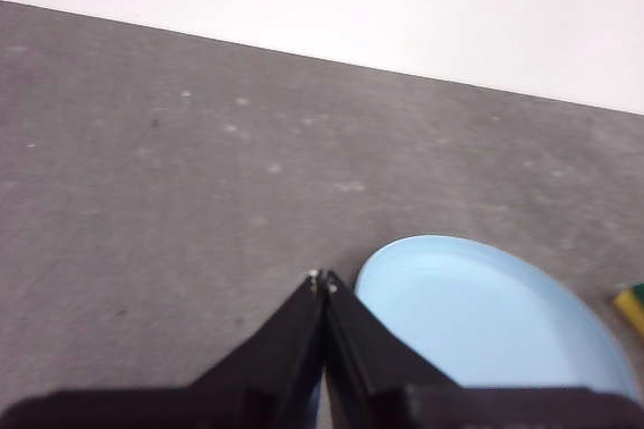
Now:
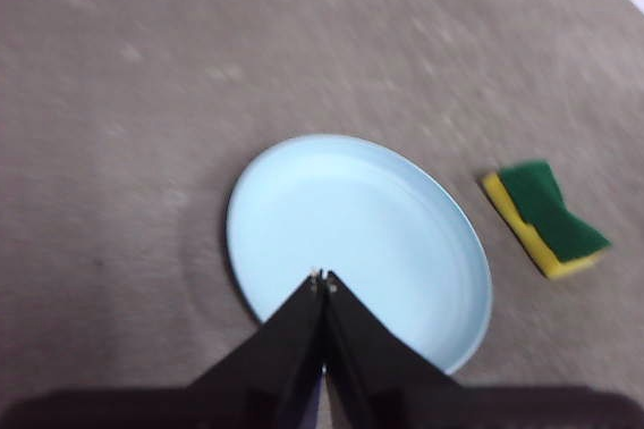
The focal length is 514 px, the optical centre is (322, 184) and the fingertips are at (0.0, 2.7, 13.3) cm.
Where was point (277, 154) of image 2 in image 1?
[399, 246]
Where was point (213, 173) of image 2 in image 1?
[340, 261]
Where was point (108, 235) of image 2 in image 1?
[249, 300]
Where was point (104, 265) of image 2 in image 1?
[245, 323]
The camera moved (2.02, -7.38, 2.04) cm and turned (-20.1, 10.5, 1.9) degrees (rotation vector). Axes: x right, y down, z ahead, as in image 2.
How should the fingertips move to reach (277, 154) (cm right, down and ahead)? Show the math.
In image 1: (399, 246)
Lens distortion: small
Without the rotation = (399, 246) rotated by (20.1, -10.5, -1.9) degrees = (303, 62)
Parallax in y = 62 - 154 = -92 px
Pixels from centre = 62 - 184 = -122 px
Depth = (focal length × move down - pixels from centre × move ahead) / parallax = (514 × (-7.38) - (-122) × 2.04) / (-92) = (-3793.32 - (-248.88)) / (-92) = -3544.44 / (-92) = 38.5 cm
Right of the camera = (x - centre x) × depth / focal length = (277 - 322) × 38.5 / 514 = -3.4 cm
Down from the camera = (y - centre y) × depth / focal length = (154 - 184) × 38.5 / 514 = -2.2 cm
From the fingertips = (right, down, depth) - fingertips = (-3.4, -2.2, 38.5) - (0.0, 2.7, 13.3) = (-3.4, -4.9, 25.2) cm
Between the fingers? no
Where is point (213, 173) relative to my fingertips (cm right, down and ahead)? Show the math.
In image 1: (340, 261)
Lens distortion: small
Without the rotation = (340, 261) rotated by (20.1, -10.5, -1.9) degrees = (244, 79)
Parallax in y = 79 - 173 = -94 px
Pixels from centre = 79 - 184 = -105 px
Depth = (focal length × move down - pixels from centre × move ahead) / parallax = (514 × (-7.38) - (-105) × 2.04) / (-94) = (-3793.32 - (-214.2)) / (-94) = -3579.12 / (-94) = 38.1 cm
Right of the camera = (x - centre x) × depth / focal length = (213 - 322) × 38.1 / 514 = -8.1 cm
Down from the camera = (y - centre y) × depth / focal length = (173 - 184) × 38.1 / 514 = -0.8 cm
From the fingertips = (right, down, depth) - fingertips = (-8.1, -0.8, 38.1) - (0.0, 2.7, 13.3) = (-8.1, -3.5, 24.8) cm
Between the fingers? no
